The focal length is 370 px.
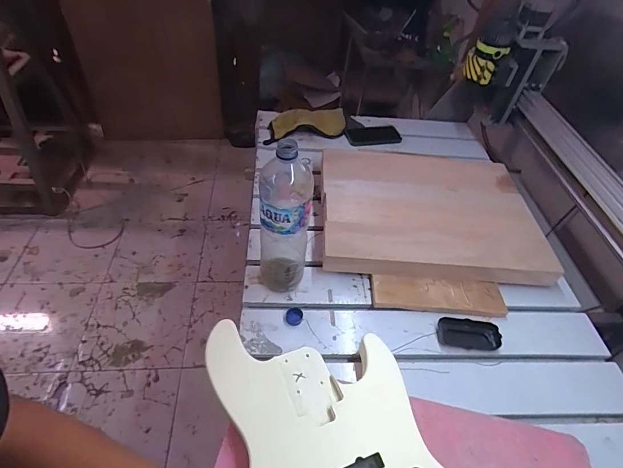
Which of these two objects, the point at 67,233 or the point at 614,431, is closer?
the point at 614,431

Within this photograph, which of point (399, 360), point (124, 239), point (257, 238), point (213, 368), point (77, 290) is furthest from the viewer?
point (124, 239)

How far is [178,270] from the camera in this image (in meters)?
1.685

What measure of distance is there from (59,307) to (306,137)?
1235 mm

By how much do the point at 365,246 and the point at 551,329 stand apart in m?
0.397

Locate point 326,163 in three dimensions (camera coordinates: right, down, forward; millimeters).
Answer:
(37, -173, 915)

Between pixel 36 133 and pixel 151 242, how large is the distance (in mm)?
848

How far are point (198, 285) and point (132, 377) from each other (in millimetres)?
444

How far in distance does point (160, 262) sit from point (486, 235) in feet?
4.602

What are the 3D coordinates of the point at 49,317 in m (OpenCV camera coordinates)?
(-1.031, 0.329, 1.468)

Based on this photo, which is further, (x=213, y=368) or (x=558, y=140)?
(x=558, y=140)

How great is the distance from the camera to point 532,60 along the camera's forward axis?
891 mm

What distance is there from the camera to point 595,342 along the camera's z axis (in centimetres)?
71.9

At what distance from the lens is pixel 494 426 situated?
0.578 meters

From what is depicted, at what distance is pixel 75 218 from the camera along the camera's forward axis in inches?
70.53

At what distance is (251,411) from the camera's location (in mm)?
538

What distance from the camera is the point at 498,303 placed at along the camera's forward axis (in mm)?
740

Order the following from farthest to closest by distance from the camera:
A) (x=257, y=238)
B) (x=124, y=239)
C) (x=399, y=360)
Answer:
(x=124, y=239)
(x=257, y=238)
(x=399, y=360)

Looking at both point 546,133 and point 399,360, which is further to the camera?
point 546,133

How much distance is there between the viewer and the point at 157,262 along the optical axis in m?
1.697

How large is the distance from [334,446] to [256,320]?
25.6cm

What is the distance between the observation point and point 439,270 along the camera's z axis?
74.0 centimetres

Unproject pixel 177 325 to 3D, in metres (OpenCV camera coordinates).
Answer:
(-0.544, 0.368, 1.508)
